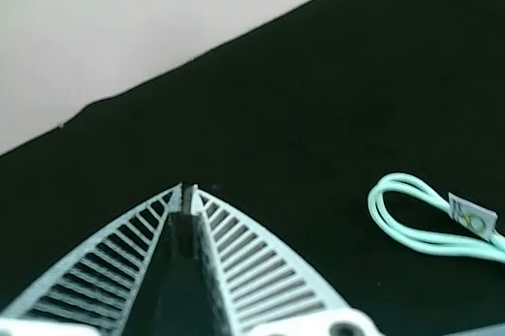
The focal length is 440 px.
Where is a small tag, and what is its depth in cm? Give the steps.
Pixel: (472, 217)
Opposite edges: (466, 226), (475, 204)
Span in the image = √((475 - 466)² + (226 - 204)²) = 24 px
True span ≈ 1.6 cm
Distance from the camera = focal length × true span / span in the image = 440 × 1.6 / 24 = 29.3 cm
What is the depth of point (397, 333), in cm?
25.4
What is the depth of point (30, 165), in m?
0.431
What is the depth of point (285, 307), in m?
0.088
